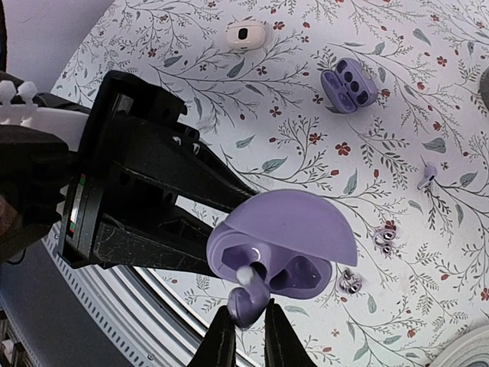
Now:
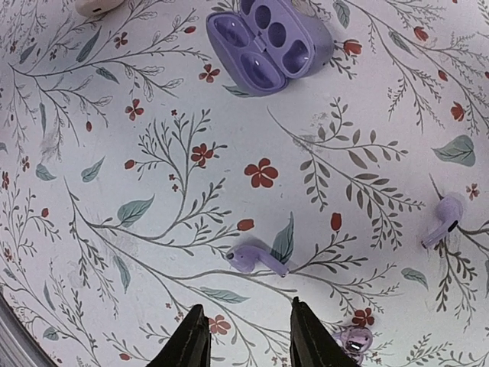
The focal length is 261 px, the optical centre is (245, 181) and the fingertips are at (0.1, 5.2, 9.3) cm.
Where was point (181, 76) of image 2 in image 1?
[303, 98]
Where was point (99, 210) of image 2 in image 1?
[248, 164]
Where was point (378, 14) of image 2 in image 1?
[399, 75]
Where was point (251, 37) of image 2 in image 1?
[341, 85]
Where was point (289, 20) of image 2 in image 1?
[360, 81]
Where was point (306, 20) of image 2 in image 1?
[367, 81]
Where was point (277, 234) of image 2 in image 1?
[349, 177]
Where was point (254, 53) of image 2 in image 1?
[342, 92]
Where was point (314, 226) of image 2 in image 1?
[366, 175]
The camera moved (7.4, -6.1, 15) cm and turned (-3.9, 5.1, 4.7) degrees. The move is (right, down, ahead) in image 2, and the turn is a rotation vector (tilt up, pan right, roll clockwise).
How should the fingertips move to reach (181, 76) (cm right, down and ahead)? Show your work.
In image 1: (303, 98)
Lens distortion: too large to triangulate
Depth by eye ≈ 15.0 cm
Right of the camera ≈ -4.0 cm
Down from the camera ≈ -6.5 cm
From the fingertips = (right, down, depth) - fingertips = (-4.0, -6.5, 15.0) - (0.1, 5.2, 9.3) = (-4.1, -11.7, 5.7) cm
Between the fingers? no
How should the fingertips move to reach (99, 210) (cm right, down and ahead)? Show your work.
In image 1: (248, 164)
Lens distortion: too large to triangulate
Depth by eye ≈ 16.0 cm
Right of the camera ≈ -10.1 cm
Down from the camera ≈ 2.0 cm
From the fingertips = (right, down, depth) - fingertips = (-10.1, 2.0, 16.0) - (0.1, 5.2, 9.3) = (-10.2, -3.2, 6.7) cm
Between the fingers? no
